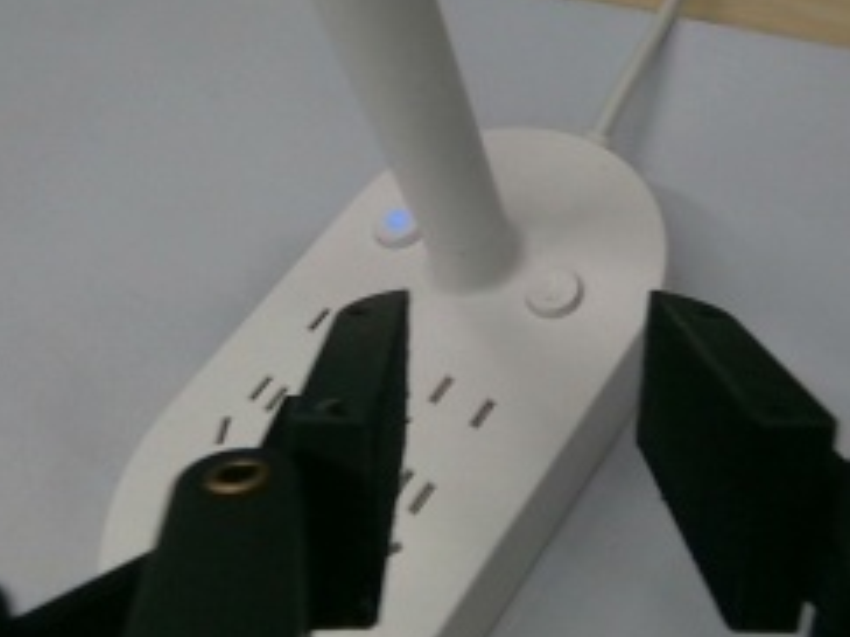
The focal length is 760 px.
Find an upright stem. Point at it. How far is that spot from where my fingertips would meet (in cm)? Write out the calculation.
Where the fingertips would meet: pixel (510, 338), depth ≈ 11.2 cm
Upright stem: pixel (400, 68), depth ≈ 14.4 cm
Forward = object depth - fingertip depth = 14.4 - 11.2 = 3.2 cm
Right of the fingertips ≈ -1.8 cm
Down from the fingertips ≈ -4.9 cm
Straight-line distance = sqrt(forward^2 + right^2 + down^2) = sqrt(3.2^2 + (-1.8)^2 + (-4.9)^2) = 6.1 cm
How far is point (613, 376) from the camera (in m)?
0.18
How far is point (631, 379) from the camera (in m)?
0.19
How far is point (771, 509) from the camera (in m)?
0.07
